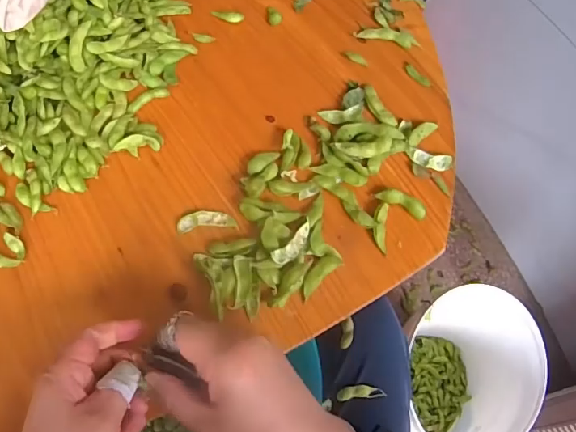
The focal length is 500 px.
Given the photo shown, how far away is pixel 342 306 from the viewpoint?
406 mm

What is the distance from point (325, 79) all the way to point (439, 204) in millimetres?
170

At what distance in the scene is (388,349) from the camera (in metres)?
0.526

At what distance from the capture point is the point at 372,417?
51.0 cm

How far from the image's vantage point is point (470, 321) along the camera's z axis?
95.5 centimetres

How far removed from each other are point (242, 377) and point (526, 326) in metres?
0.814

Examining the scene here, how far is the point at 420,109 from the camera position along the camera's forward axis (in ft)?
1.652

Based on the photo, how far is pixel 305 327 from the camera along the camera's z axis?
15.38 inches

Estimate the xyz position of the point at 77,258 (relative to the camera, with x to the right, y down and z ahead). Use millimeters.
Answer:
(-175, 37, 388)

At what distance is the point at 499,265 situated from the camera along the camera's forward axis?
55.30 inches

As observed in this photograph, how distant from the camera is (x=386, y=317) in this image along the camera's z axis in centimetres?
53.4

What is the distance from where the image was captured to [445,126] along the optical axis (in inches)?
19.67

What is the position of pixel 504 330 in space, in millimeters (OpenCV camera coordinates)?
(456, 220, 928)

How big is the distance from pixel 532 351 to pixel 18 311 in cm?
92.1

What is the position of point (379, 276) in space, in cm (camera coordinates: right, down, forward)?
(8.1, 5.1, 42.2)
